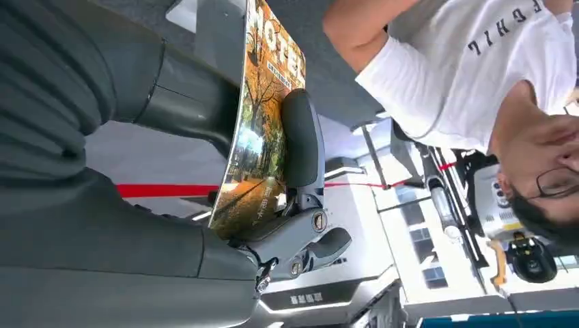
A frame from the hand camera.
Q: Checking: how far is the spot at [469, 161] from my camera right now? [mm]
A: Looks like 1554 millimeters.
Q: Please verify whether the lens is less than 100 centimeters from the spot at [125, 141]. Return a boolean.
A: False
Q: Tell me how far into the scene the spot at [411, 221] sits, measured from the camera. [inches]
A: That's 221.4 inches.
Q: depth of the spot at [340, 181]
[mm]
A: The camera is 5490 millimeters from the spot at [340, 181].
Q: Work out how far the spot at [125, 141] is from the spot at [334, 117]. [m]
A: 2.169 meters or so.
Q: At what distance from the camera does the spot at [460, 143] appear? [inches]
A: It's roughly 26.0 inches from the lens.
